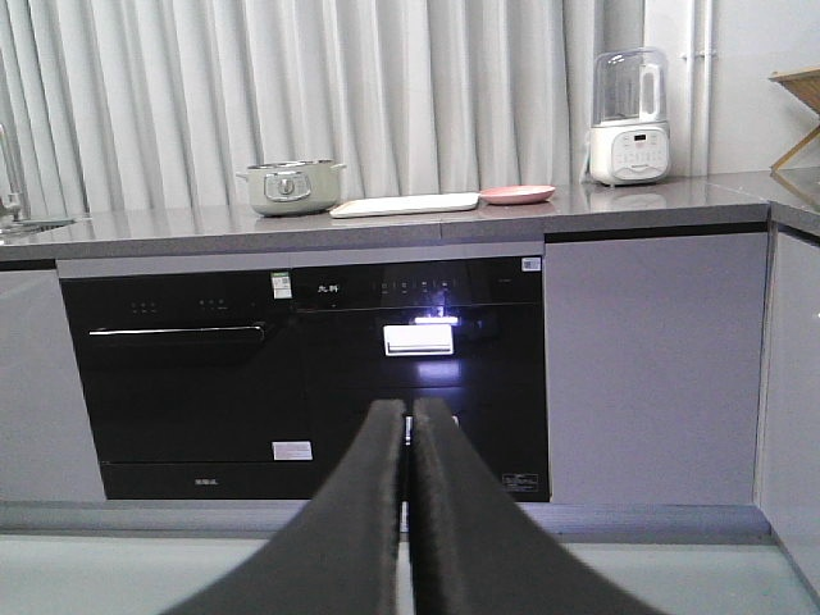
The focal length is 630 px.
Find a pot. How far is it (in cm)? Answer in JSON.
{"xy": [303, 186], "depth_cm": 168.5}
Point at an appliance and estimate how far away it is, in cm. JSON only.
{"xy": [631, 127], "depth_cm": 173.5}
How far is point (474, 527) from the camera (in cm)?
7.5
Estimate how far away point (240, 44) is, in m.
2.028
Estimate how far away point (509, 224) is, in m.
1.411
